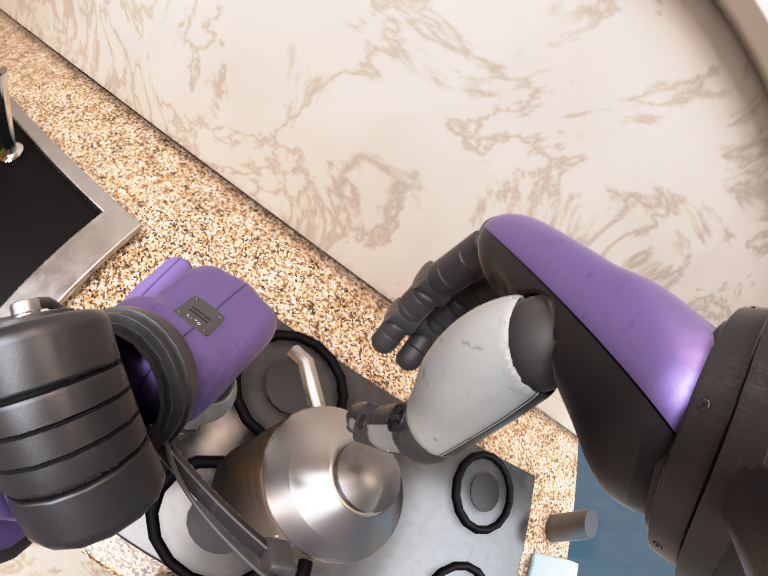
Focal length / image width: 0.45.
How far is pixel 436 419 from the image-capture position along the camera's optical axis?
14.5cm

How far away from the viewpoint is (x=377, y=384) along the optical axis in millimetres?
719

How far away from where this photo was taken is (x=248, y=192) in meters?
0.75

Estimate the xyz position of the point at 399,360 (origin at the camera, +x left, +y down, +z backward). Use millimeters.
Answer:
(-14, 66, -310)

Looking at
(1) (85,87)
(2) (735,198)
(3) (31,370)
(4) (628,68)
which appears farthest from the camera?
(1) (85,87)

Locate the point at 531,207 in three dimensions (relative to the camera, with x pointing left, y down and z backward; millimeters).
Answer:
(-259, -142, -563)

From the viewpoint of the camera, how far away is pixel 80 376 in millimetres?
87

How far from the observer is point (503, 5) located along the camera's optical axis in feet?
1.18

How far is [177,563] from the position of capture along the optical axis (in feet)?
1.08

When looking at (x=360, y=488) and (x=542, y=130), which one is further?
(x=542, y=130)

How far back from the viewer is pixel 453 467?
693mm

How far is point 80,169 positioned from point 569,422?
149.5 centimetres

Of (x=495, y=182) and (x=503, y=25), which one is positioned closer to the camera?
(x=503, y=25)

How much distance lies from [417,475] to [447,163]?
603 mm

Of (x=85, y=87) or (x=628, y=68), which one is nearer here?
(x=628, y=68)

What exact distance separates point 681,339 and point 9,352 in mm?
198

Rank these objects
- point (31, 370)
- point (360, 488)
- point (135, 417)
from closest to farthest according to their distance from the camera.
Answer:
point (31, 370) → point (135, 417) → point (360, 488)

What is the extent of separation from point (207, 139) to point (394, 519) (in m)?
0.81

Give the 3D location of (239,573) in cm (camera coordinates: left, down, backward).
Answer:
(22.4, 44.2, -37.7)

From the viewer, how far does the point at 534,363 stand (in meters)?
0.11

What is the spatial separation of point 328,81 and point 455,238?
0.38 metres

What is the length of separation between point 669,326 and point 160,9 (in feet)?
3.02

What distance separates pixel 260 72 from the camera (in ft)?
1.77
